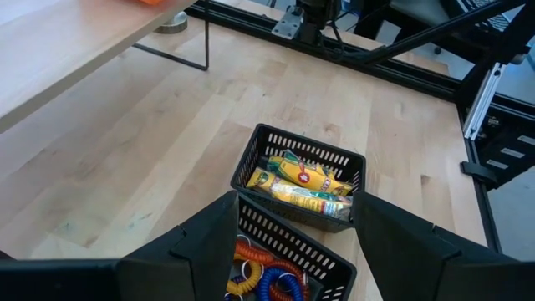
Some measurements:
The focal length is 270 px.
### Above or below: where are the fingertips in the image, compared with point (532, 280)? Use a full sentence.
In the image, the fingertips are above point (532, 280).

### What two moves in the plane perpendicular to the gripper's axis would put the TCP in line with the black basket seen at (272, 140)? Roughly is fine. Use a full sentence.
Aligning the claw with the black basket seen at (272, 140) in the gripper's own frame takes 1 centimeter left and 6 centimeters down.

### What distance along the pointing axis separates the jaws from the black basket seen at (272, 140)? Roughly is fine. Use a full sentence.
Depth-wise, along the approach, the black basket seen at (272, 140) lies in front of the fingers by 27 centimeters.

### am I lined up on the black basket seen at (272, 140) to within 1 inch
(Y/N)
N

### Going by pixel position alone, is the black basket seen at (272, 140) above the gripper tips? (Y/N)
Y.

